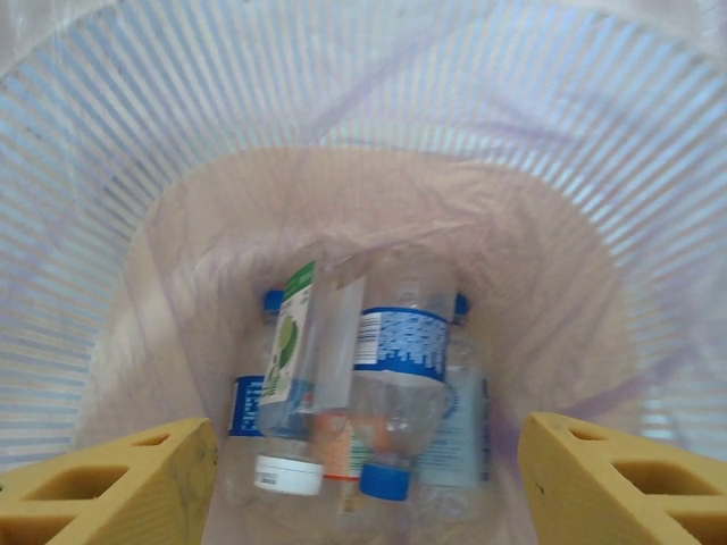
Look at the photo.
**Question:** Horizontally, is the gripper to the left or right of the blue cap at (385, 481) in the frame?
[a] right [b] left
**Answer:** b

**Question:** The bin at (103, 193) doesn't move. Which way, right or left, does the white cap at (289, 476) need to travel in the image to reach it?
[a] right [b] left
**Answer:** b

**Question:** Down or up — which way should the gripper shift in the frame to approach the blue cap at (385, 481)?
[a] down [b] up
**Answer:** a

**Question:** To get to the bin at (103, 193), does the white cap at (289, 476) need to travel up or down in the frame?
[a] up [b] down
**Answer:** a

